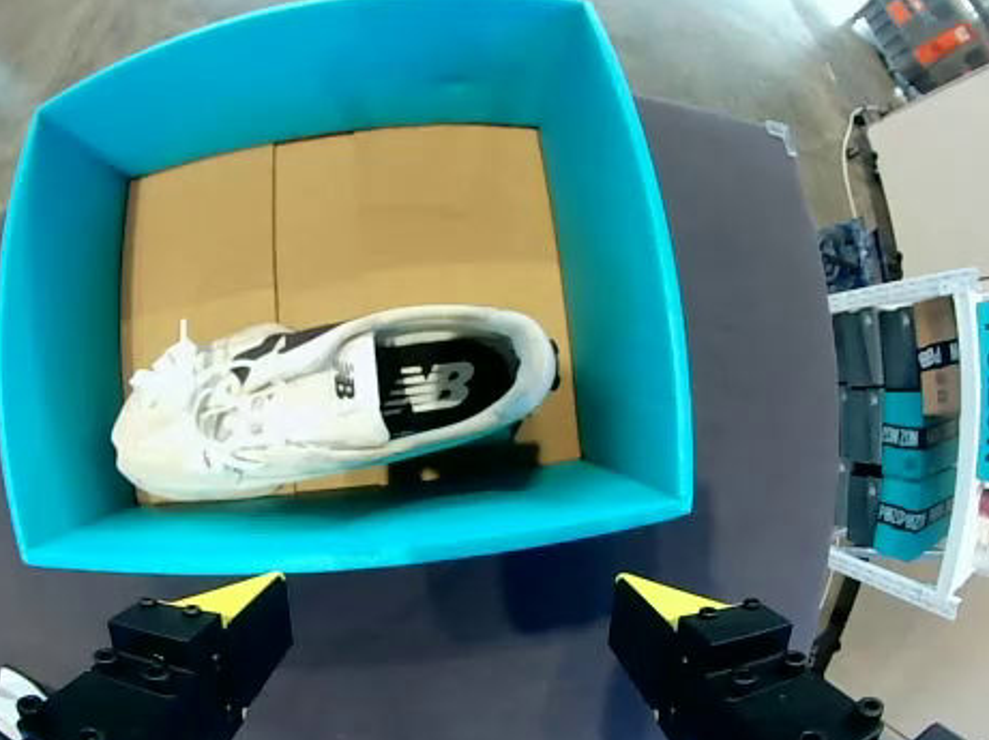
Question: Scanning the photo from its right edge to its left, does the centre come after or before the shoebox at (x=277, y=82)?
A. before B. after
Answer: A. before

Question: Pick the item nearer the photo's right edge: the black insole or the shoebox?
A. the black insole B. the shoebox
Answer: A. the black insole

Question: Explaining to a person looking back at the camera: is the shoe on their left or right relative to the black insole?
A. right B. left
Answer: A. right

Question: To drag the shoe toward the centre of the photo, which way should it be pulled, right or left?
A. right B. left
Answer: A. right

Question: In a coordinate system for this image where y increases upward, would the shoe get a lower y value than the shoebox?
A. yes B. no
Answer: A. yes

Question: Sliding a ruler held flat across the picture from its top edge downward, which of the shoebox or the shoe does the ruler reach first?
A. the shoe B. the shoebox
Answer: B. the shoebox

